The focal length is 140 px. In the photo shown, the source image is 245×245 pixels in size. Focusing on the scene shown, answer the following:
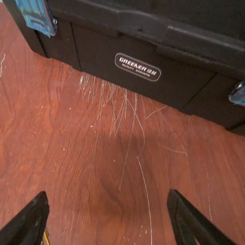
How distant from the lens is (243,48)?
118mm

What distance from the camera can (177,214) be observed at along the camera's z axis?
8.5 cm

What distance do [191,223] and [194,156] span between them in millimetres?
139

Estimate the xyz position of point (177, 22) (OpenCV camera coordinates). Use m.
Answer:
(0.046, -0.079, 0.121)

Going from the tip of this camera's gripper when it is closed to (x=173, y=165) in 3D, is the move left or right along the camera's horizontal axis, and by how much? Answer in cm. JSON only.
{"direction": "right", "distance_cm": 7.4}

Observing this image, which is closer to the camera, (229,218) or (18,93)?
(229,218)

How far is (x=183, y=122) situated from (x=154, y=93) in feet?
0.192

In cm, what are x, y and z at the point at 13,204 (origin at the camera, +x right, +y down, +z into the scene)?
(-12.2, 8.6, 14.4)

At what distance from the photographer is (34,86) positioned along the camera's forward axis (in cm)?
20.5

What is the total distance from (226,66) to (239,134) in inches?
4.79

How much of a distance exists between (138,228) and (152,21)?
0.192 m

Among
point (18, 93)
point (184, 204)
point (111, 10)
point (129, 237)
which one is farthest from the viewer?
point (18, 93)

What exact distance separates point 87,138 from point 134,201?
92 millimetres

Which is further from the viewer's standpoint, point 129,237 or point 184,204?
point 129,237

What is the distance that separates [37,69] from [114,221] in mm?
237

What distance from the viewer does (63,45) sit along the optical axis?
0.187 m

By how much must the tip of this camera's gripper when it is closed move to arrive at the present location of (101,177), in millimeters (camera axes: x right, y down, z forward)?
(-18, 14, 72)

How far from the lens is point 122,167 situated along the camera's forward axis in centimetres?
17.6

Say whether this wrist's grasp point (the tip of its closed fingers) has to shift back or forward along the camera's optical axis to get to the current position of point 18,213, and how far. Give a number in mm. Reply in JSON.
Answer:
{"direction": "back", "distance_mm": 22}

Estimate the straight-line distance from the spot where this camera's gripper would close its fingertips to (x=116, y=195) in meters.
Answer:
0.074

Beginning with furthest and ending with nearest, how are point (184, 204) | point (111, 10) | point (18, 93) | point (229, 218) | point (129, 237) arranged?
point (18, 93), point (229, 218), point (129, 237), point (111, 10), point (184, 204)

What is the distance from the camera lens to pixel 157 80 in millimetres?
175

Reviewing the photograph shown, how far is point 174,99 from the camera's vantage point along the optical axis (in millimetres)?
194

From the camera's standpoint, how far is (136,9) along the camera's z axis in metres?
0.120

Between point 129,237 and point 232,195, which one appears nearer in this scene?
point 129,237

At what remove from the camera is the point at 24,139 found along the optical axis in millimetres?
173

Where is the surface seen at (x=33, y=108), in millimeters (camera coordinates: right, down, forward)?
(-132, -19, 190)
